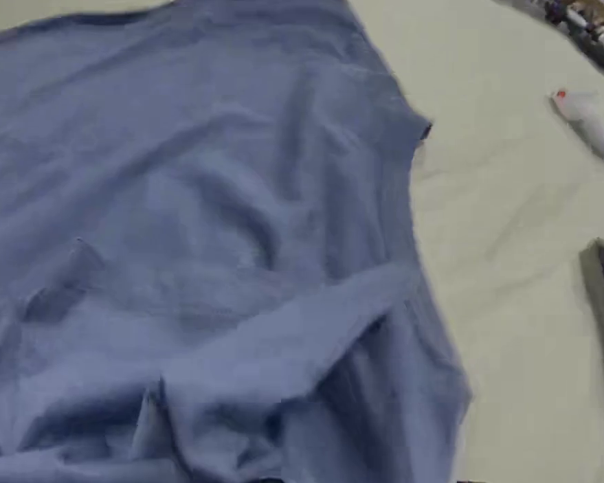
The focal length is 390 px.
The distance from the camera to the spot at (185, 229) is twenty centimetres.
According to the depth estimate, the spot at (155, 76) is thirty centimetres from the camera.
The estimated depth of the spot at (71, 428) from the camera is thirteen centimetres.
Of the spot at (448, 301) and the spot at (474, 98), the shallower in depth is the spot at (448, 301).
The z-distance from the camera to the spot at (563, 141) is thirty-four centimetres.
